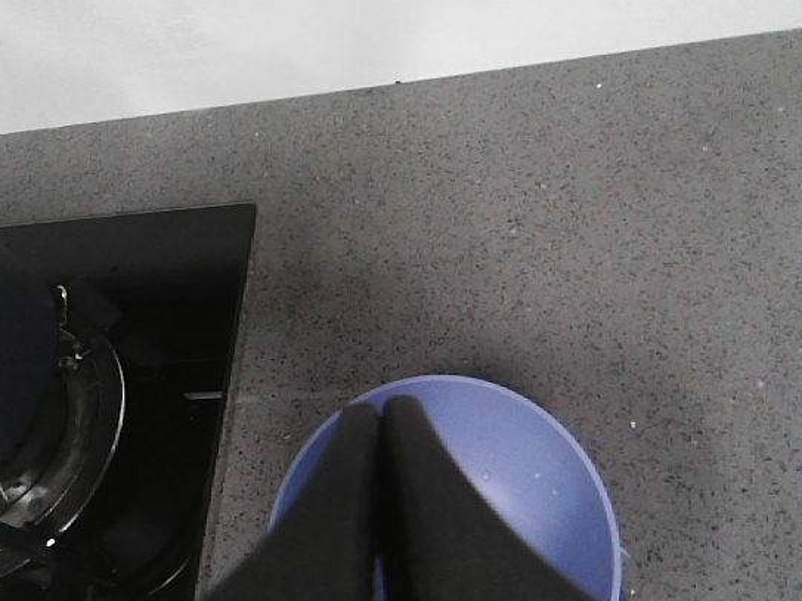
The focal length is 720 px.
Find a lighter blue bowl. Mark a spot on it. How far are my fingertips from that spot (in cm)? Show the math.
Where the fingertips would meet: pixel (389, 454), depth ≈ 11.7 cm
Lighter blue bowl: pixel (513, 449), depth ≈ 34.9 cm
Forward = object depth - fingertip depth = 34.9 - 11.7 = 23.2 cm
Right of the fingertips ≈ 6.1 cm
Down from the fingertips ≈ 6.1 cm
Distance = √(forward² + right² + down²) = √(23.2² + 6.1² + 6.1²) = 24.8 cm
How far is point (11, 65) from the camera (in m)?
0.558
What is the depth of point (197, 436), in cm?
43.1
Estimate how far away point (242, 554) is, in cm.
38.9
